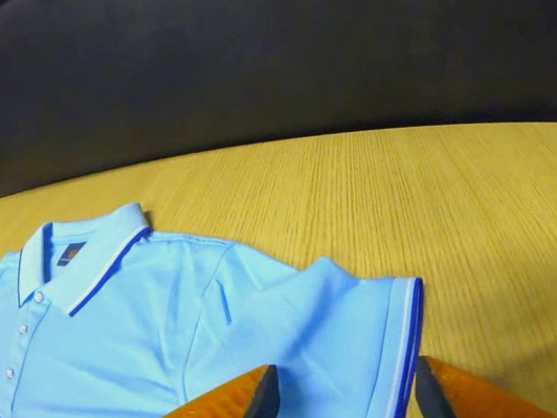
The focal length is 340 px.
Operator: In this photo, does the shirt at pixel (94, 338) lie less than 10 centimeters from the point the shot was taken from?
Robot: No
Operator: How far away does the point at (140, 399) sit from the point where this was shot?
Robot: That's 15.0 centimeters.
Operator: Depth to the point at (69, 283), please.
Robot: It's about 23.7 centimeters away.
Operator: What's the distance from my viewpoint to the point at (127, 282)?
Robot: Approximately 23.4 centimeters.
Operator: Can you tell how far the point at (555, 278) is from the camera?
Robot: Its depth is about 14.4 centimeters.
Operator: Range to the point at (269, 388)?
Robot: Roughly 12.5 centimeters.
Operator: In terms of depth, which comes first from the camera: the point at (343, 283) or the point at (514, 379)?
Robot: The point at (514, 379), it seems.
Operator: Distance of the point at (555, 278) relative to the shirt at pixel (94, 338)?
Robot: Straight line: 30.3 centimeters.
